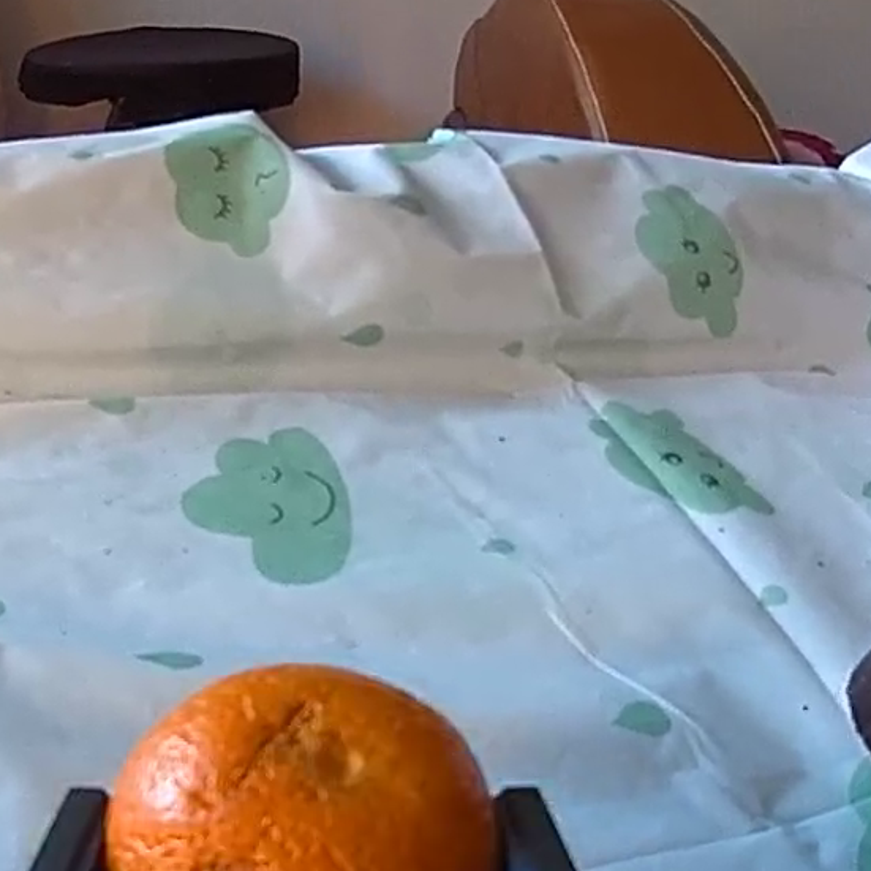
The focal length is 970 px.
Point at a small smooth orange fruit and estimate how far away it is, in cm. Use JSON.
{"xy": [297, 824], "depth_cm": 9.5}
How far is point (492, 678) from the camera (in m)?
0.206
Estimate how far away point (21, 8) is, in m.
2.076
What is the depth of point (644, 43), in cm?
113.0
